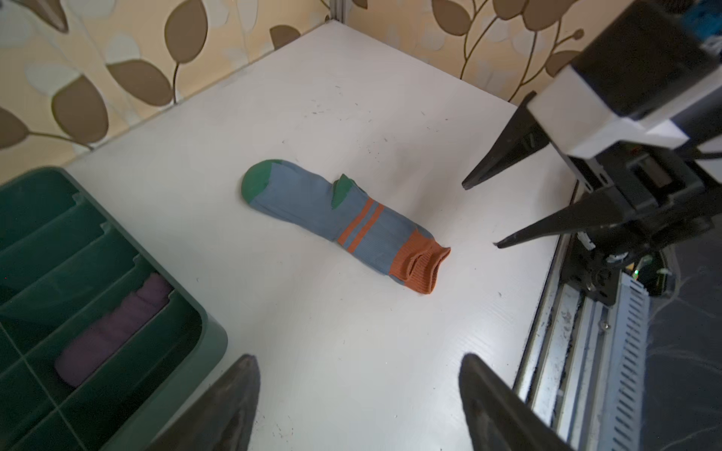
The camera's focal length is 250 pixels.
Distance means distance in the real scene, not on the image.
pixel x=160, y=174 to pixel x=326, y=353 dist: 14.8 inches
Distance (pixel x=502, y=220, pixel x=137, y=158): 24.3 inches
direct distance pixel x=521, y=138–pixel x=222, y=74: 24.8 inches
